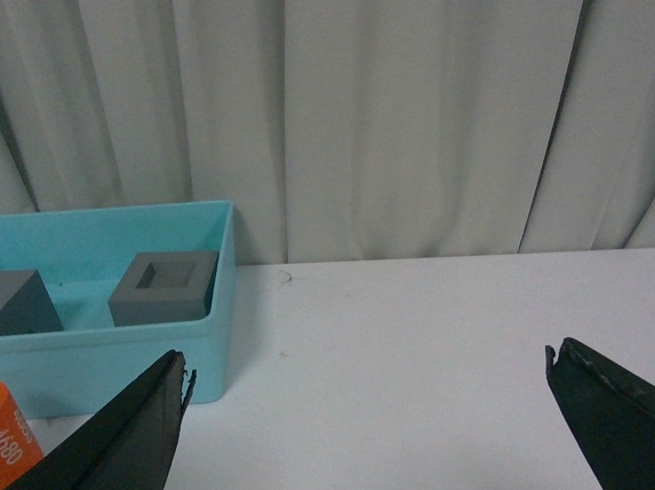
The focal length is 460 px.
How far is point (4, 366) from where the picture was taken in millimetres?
356

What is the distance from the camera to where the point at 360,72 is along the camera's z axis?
49.1 centimetres

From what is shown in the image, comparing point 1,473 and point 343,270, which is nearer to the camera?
point 1,473

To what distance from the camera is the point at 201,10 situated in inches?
17.46

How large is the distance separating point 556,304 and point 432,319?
155mm

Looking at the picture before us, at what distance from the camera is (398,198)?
0.592 meters

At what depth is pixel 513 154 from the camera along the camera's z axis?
0.550 m

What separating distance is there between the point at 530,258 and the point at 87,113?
591 millimetres

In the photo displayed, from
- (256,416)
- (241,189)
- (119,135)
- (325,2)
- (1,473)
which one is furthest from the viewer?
(241,189)

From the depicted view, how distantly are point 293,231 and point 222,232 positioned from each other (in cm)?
9.1

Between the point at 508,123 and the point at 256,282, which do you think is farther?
the point at 256,282

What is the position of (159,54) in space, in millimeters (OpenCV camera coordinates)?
(-175, -199, 468)

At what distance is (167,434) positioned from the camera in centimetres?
8.8

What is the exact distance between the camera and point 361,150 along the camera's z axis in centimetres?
54.7

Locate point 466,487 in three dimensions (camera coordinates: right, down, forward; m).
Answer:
(0.108, 0.188, 0.350)

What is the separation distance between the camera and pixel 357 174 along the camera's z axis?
0.560 metres

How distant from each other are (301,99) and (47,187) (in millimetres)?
333

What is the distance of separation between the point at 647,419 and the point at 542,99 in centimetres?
50.9

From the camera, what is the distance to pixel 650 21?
1.539 ft

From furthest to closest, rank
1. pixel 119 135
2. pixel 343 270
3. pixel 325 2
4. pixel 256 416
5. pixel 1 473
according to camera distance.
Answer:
1. pixel 343 270
2. pixel 119 135
3. pixel 325 2
4. pixel 256 416
5. pixel 1 473

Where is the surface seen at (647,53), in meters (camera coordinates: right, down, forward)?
(0.335, -0.201, 0.486)

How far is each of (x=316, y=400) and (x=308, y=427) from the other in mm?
31
